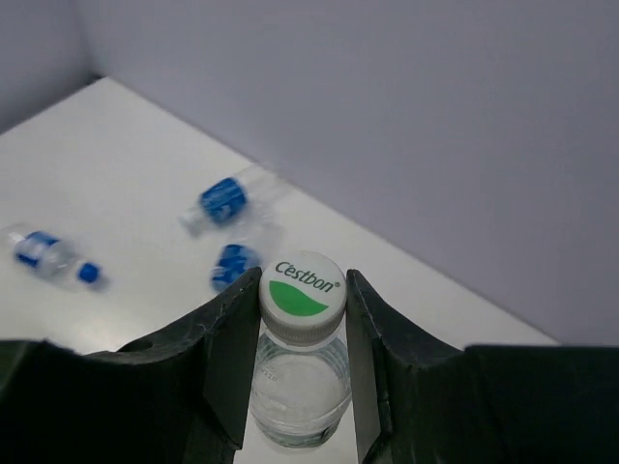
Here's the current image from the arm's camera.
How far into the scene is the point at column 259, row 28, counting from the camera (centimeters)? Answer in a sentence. The point at column 259, row 28 appears at a camera distance of 56.3 cm.
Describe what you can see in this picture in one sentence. Two black gripper fingers are on either side of a clear bottle with a white and green cap, while several blue-labelled bottles lie on a white surface behind it.
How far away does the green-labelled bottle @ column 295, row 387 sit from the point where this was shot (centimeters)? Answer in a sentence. The photo places the green-labelled bottle @ column 295, row 387 at a depth of 15.3 cm.
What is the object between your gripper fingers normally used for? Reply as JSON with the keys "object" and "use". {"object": "bottle", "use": "holding drinking water"}
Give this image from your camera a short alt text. Gripper at a capped bottle, others lying behind
